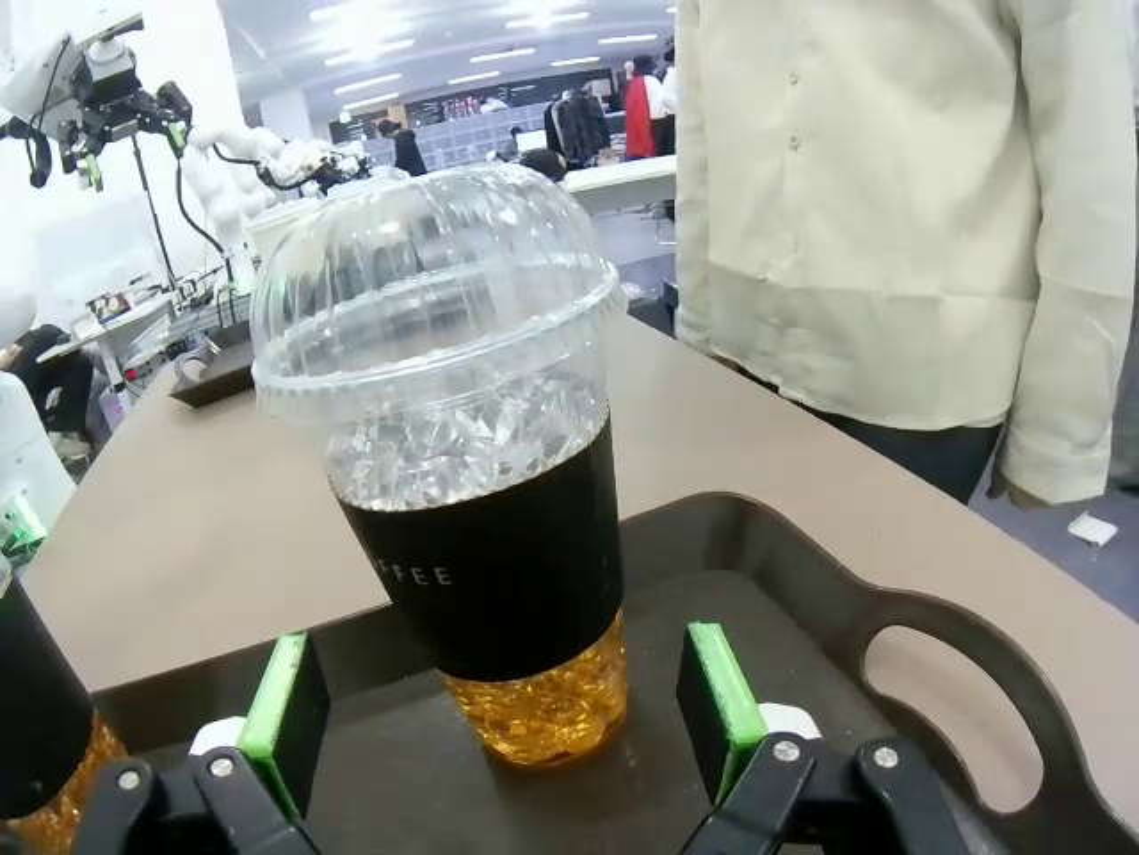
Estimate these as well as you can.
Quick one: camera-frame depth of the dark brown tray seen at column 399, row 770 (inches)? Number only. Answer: 8.1
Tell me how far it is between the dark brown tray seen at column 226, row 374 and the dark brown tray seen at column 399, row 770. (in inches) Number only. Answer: 22.0
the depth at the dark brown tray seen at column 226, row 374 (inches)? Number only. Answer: 24.7
